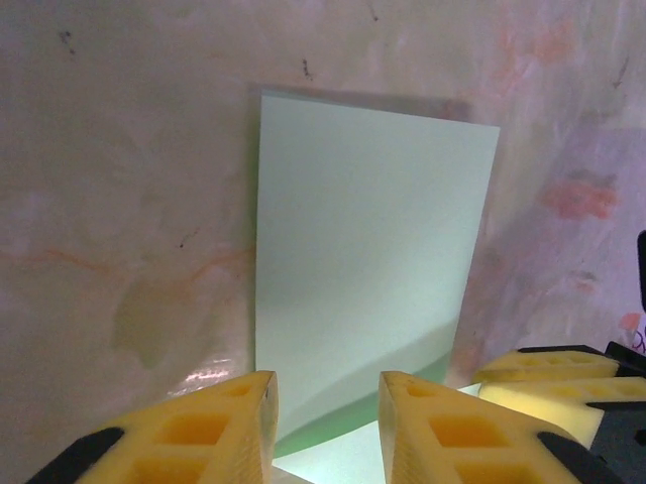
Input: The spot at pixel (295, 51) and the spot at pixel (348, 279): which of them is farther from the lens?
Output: spot at pixel (348, 279)
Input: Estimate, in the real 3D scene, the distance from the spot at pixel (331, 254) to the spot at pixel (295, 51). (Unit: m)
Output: 0.057
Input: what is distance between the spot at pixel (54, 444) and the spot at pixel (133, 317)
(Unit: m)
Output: 0.029
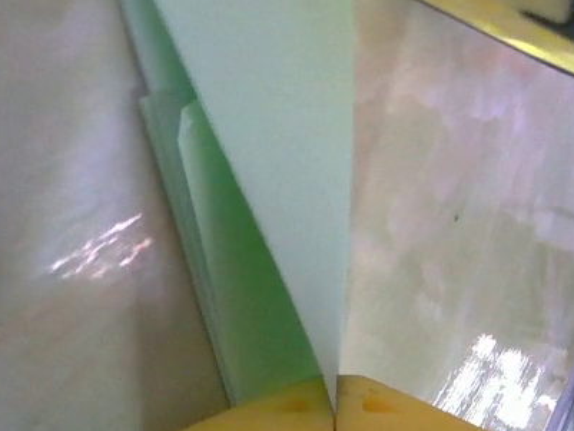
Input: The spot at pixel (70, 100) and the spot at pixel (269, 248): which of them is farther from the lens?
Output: spot at pixel (269, 248)
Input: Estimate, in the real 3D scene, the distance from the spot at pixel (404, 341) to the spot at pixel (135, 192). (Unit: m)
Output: 0.080
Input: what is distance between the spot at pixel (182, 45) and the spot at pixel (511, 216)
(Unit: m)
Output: 0.132
